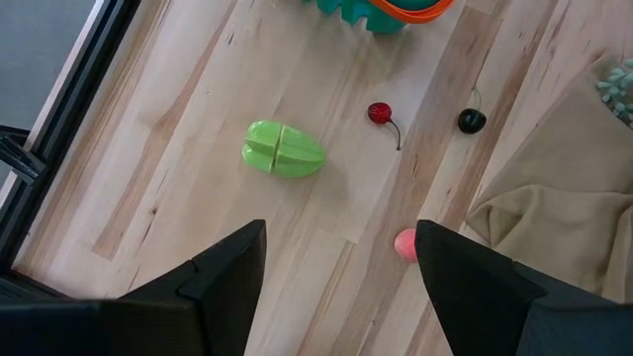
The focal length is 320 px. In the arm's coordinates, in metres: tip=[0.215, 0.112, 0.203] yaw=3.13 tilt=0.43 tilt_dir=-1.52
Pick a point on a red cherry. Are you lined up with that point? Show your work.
Red cherry: pixel (379, 110)
Spot straight below the gripper: (336, 217)
Gap right in the picture ~ 0.044 m
Gap up in the picture ~ 0.106 m
Picture right, in the arm's axes = (cos(yaw), sin(yaw)) = (cos(3.13), sin(3.13)) = (-1.000, 0.012)
Picture up, in the arm's axes = (-sin(yaw), cos(yaw)) = (-0.012, -1.000)
Move = gap right * picture right + gap up * picture up = 0.044 * (-1.000, 0.012) + 0.106 * (-0.012, -1.000) = (-0.045, -0.105) m
Target = tip + move = (0.215, 0.112) + (-0.045, -0.105) = (0.170, 0.007) m
Length of the move = sqrt((-0.045)**2 + (-0.105)**2) = 0.114 m
Lined up (within 0.02 m)? 0.114 >= 0.02, so no
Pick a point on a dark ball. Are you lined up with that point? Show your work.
Dark ball: pixel (471, 122)
Spot straight below the gripper: (336, 217)
Gap right in the picture ~ 0.133 m
Gap up in the picture ~ 0.092 m
Picture right, in the arm's axes = (cos(yaw), sin(yaw)) = (cos(3.13), sin(3.13)) = (-1.000, 0.012)
Picture up, in the arm's axes = (-sin(yaw), cos(yaw)) = (-0.012, -1.000)
Move = gap right * picture right + gap up * picture up = 0.133 * (-1.000, 0.012) + 0.092 * (-0.012, -1.000) = (-0.134, -0.090) m
Target = tip + move = (0.215, 0.112) + (-0.134, -0.090) = (0.081, 0.022) m
Length of the move = sqrt((-0.134)**2 + (-0.090)**2) = 0.161 m
Lined up (within 0.02 m)? 0.161 >= 0.02, so no
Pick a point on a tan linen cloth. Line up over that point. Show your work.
Tan linen cloth: pixel (550, 214)
Spot straight below the gripper: (336, 217)
Gap right in the picture ~ 0.208 m
Gap up in the picture ~ 0.001 m
Picture right, in the arm's axes = (cos(yaw), sin(yaw)) = (cos(3.13), sin(3.13)) = (-1.000, 0.012)
Picture up, in the arm's axes = (-sin(yaw), cos(yaw)) = (-0.012, -1.000)
Move = gap right * picture right + gap up * picture up = 0.208 * (-1.000, 0.012) + 0.001 * (-0.012, -1.000) = (-0.208, 0.001) m
Target = tip + move = (0.215, 0.112) + (-0.208, 0.001) = (0.007, 0.113) m
Length of the move = sqrt((-0.208)**2 + 0.001**2) = 0.208 m
Lined up before moving (within 0.02 m)? 0.208 >= 0.02, so no
